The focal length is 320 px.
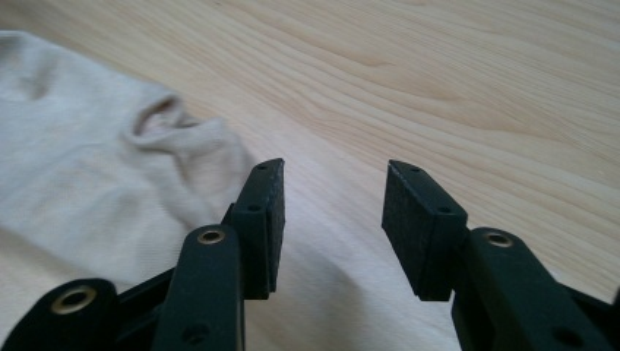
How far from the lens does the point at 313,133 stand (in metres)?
0.169

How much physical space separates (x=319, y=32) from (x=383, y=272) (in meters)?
0.173

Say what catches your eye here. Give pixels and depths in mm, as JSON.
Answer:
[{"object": "sock", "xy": [79, 146], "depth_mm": 139}]

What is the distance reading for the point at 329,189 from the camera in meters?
0.149

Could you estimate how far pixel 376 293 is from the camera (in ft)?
0.402

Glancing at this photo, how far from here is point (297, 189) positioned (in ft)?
0.484

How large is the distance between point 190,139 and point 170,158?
13 millimetres

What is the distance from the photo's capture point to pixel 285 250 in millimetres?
130

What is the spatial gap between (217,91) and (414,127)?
11.4cm

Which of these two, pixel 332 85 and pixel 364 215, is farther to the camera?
pixel 332 85

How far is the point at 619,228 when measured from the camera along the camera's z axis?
0.148m

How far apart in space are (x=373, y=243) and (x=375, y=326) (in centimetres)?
3.3

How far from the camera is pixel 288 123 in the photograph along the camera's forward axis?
0.172 meters

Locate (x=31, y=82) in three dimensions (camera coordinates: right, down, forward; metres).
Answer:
(-0.143, -0.048, 0.163)

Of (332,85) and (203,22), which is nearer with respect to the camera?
(332,85)

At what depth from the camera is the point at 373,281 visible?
0.125 m

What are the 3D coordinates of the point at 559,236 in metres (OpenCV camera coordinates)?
(0.114, 0.028, 0.143)

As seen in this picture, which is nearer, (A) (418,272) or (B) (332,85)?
(A) (418,272)
